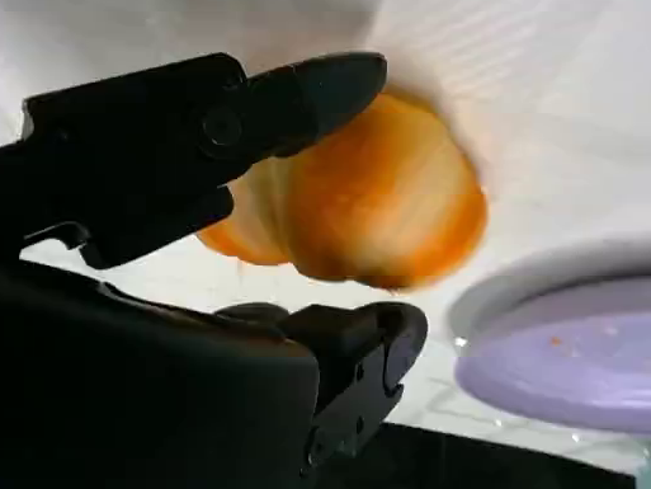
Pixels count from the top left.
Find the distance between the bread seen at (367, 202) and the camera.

around 5.2 in

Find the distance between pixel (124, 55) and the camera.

around 6.1 in

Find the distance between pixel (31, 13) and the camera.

around 5.8 in

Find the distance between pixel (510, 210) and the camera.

around 7.4 in

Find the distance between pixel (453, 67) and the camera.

around 5.5 in

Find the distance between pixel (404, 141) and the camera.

around 5.2 in

